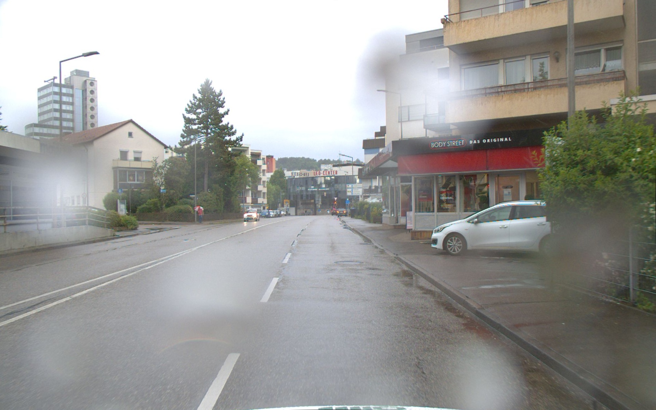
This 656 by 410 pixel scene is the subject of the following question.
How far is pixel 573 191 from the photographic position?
893 centimetres

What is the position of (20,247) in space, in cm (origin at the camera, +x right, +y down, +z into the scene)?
(-1162, 162, 2048)

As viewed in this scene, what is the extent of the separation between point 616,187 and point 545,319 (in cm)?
259

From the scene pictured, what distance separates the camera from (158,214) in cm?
5616

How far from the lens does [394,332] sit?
678 cm

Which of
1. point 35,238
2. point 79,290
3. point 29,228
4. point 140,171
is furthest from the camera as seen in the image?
point 140,171

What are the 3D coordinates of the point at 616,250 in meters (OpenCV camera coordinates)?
(4.16, 0.69, 8.09)

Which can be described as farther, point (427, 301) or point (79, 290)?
point (79, 290)

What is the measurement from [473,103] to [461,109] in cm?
47

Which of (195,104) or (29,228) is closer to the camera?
(29,228)

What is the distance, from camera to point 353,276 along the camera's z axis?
38.8ft

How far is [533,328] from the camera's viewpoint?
21.2 feet

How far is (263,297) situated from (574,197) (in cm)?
530

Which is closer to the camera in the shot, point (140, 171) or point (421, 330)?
point (421, 330)

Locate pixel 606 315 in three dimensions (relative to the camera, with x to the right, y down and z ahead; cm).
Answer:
(346, 138, 700)

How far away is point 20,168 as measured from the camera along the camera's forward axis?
23732 millimetres

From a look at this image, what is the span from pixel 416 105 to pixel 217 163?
27.6 meters

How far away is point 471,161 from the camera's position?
20.4 meters

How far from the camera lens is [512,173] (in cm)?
2077

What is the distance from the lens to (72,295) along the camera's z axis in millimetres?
9180

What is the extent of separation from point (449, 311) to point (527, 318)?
135cm

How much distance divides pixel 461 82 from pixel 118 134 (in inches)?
2162

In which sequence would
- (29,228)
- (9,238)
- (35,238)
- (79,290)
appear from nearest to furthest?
(79,290) < (9,238) < (35,238) < (29,228)
